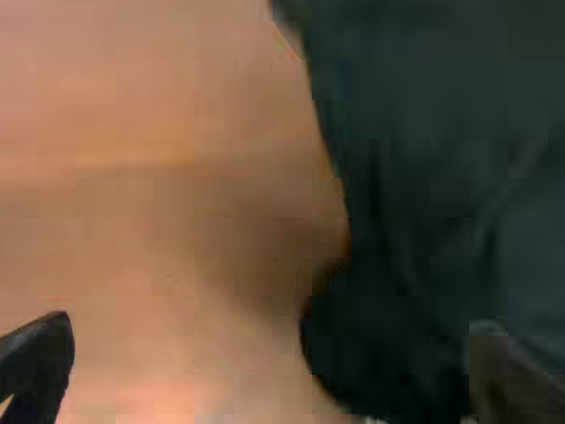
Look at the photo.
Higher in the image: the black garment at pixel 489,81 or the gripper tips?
the black garment at pixel 489,81
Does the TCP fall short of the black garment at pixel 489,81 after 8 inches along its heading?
yes
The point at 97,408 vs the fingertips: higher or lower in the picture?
lower
